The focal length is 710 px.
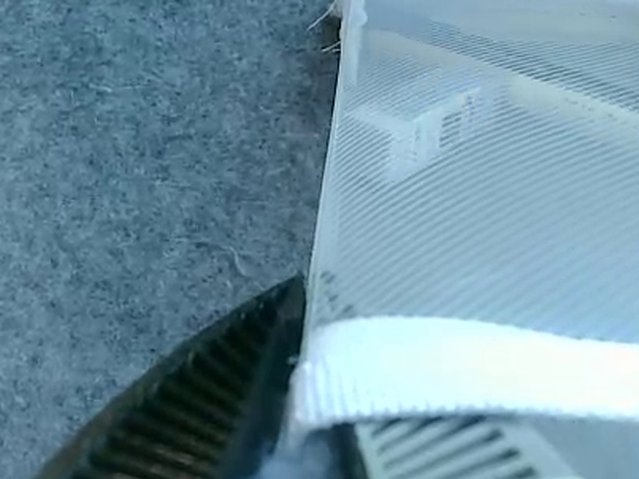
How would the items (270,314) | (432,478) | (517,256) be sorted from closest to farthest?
(432,478) < (270,314) < (517,256)

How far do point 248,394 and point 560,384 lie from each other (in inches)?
1.78

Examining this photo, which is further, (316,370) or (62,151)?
(62,151)

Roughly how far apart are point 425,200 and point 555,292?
0.175ft

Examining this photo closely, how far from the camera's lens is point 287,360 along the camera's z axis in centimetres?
11.6

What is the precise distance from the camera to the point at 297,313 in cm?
12.7

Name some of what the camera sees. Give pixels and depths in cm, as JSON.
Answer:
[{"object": "pouch", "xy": [552, 210], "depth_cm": 25.4}]

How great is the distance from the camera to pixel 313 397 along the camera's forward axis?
0.103 m

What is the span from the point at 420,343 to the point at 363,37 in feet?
0.621

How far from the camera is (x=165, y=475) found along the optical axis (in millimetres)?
88

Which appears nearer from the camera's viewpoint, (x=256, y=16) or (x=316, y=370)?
(x=316, y=370)

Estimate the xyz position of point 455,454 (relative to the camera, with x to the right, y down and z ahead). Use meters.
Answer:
(0.017, 0.027, 0.091)

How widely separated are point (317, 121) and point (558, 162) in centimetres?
9.2

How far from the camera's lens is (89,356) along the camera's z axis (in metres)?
0.273

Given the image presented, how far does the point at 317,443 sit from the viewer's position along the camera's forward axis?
10.4 centimetres

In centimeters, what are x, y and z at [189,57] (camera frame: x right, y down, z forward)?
(-5.1, -7.1, 27.7)

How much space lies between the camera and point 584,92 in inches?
10.53

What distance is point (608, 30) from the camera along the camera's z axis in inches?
10.79
